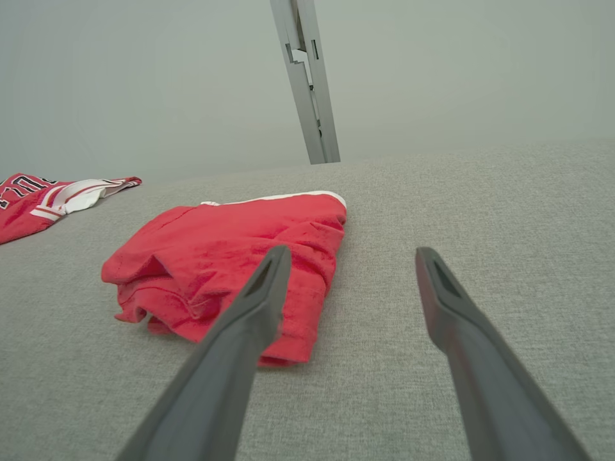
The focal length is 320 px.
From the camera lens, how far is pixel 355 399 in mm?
170

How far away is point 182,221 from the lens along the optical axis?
0.878 feet

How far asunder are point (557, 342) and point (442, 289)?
0.139 m

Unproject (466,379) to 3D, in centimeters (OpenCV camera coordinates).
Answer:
(3.4, 3.2, 6.5)

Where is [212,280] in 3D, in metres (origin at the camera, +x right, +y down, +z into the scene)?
(-0.053, 0.028, 0.185)

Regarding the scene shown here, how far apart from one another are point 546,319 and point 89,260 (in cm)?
40.9

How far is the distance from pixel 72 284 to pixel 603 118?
0.918 metres

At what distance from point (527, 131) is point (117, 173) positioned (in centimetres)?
102.2

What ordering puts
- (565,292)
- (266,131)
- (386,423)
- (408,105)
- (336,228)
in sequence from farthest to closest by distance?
(266,131), (408,105), (336,228), (565,292), (386,423)

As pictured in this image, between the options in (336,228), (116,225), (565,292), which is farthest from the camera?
(116,225)

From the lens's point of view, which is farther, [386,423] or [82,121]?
[82,121]

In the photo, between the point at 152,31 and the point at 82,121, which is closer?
the point at 152,31

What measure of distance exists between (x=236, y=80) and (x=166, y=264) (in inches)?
23.87

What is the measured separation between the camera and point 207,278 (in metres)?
0.188

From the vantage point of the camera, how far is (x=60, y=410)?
0.703 feet

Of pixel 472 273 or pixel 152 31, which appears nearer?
pixel 472 273

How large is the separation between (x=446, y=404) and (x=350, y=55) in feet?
2.102

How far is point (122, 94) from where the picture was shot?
2.502 feet

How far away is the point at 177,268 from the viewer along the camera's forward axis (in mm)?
195

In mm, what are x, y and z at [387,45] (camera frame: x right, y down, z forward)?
(156, -360, 595)

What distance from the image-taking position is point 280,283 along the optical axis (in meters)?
0.094

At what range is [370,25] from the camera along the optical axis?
0.583m

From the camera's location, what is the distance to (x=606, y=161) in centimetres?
30.2
